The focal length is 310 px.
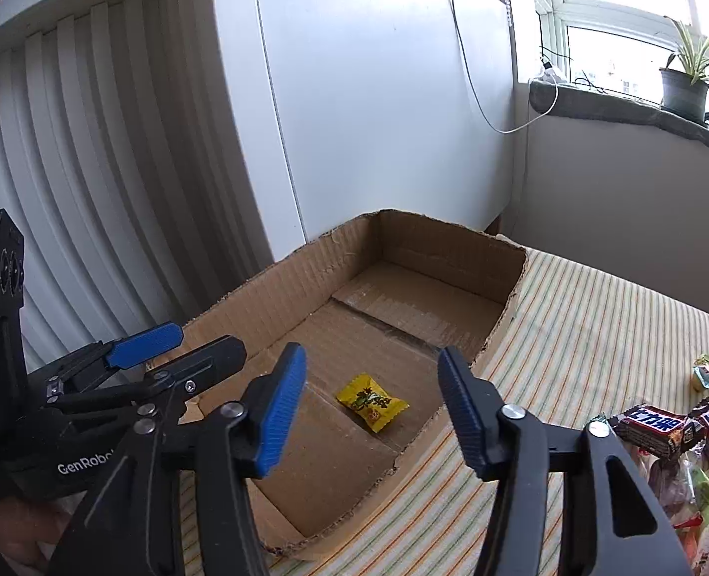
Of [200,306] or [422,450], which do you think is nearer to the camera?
[422,450]

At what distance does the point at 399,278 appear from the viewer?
0.294m

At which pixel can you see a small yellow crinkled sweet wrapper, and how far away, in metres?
(373, 403), 0.187 metres

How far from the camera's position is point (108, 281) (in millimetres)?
251

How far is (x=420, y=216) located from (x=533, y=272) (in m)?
0.134

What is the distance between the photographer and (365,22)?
21.4 centimetres

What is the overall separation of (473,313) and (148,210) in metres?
0.329

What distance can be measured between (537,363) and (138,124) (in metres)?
0.412

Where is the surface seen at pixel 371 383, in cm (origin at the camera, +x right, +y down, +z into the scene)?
(1.1, 6.5, 20.2)

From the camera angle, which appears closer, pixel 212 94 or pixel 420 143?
pixel 212 94

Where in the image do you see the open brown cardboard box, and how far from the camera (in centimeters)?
(448, 257), 26.7 centimeters

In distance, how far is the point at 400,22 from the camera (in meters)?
0.240

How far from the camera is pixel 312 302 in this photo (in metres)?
0.276

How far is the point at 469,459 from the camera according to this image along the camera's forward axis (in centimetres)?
7.1

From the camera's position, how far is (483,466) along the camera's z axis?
6.2 cm

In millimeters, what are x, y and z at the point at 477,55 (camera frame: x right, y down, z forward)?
(197, -381, 367)

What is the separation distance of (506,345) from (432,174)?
0.856ft

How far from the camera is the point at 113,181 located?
0.220 meters

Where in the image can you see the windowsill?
(617, 104)

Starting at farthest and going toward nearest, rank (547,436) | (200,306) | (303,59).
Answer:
(200,306) > (303,59) > (547,436)
